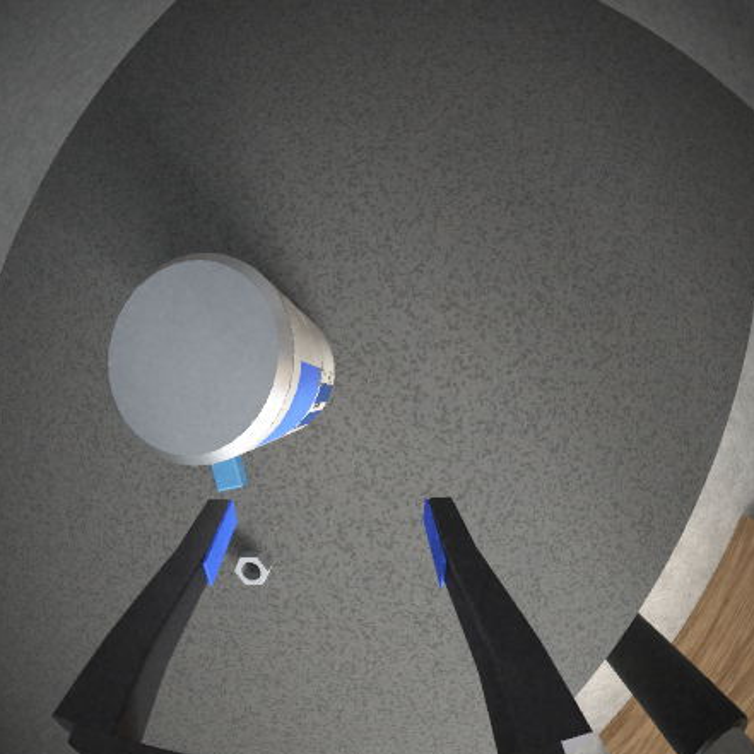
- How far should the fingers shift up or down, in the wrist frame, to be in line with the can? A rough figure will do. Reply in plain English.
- Estimate: 6 cm up.
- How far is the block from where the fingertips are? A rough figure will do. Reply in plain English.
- Something like 10 cm.
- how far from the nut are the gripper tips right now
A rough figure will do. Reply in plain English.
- The gap is 12 cm.
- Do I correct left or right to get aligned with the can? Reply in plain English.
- Left, judging by the image.
